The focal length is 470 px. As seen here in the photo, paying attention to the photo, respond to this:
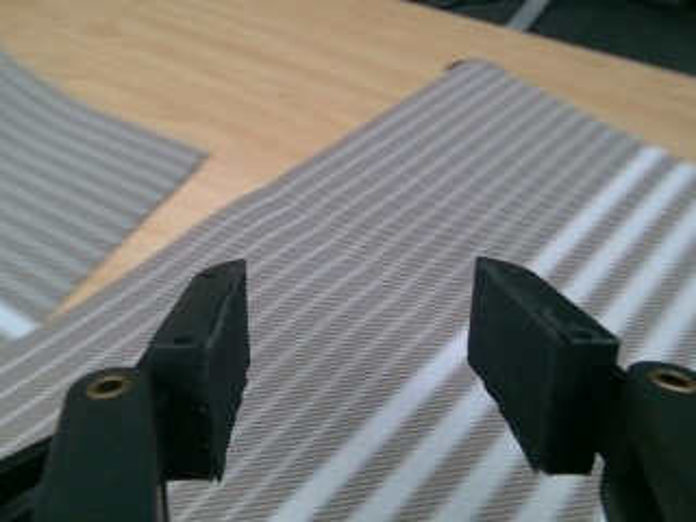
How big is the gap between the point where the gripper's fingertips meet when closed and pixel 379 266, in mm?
157

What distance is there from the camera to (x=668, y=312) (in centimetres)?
26.0

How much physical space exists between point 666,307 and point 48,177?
14.83 inches

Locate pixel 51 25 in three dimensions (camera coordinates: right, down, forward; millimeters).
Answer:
(-269, -214, 410)

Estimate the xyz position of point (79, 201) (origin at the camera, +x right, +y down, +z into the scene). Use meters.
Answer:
(-0.169, -0.038, 0.288)

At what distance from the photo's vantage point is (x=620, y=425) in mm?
70

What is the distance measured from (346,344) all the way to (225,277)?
0.155 m

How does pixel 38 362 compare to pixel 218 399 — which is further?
pixel 38 362

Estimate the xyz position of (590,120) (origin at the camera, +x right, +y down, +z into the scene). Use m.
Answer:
(0.176, -0.102, 0.353)

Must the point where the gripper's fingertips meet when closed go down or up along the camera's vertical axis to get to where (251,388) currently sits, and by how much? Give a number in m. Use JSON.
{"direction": "down", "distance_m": 0.054}

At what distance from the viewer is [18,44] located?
390 mm

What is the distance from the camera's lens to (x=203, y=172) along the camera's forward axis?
30.6cm

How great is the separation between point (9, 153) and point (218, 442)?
13.10 inches

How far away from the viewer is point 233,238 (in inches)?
10.87

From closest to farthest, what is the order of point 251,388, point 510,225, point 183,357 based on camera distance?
point 183,357 < point 251,388 < point 510,225

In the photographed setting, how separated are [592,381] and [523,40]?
1.369ft

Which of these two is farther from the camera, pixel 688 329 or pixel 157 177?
pixel 157 177

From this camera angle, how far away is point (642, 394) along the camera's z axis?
66 millimetres

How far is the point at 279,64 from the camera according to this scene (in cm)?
38.2

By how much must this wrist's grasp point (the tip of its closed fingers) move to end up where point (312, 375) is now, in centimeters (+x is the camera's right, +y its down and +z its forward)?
(-2.0, 4.9, 11.7)

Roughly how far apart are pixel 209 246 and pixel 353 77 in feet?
0.631

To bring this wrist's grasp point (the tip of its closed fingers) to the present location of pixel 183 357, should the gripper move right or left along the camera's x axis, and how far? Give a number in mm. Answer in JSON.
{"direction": "left", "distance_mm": 27}

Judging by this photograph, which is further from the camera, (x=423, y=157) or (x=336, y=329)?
(x=423, y=157)

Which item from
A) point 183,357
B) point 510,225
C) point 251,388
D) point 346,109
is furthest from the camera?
point 346,109

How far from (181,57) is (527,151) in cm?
28.3

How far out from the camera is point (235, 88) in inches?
14.25

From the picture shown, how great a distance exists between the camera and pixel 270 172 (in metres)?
0.308
